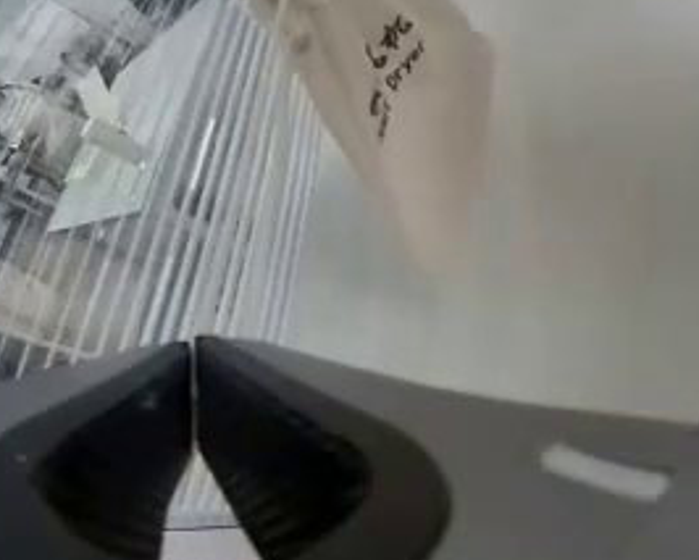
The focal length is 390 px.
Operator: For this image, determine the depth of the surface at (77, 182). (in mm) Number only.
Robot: 314
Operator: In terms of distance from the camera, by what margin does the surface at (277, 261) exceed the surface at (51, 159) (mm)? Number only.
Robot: 239
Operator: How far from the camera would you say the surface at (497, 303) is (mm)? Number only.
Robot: 384
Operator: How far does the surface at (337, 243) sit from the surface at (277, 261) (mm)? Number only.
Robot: 87
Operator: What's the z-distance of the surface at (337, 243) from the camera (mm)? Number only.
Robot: 495
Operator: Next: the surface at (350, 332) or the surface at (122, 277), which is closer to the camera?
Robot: surface at (122, 277)
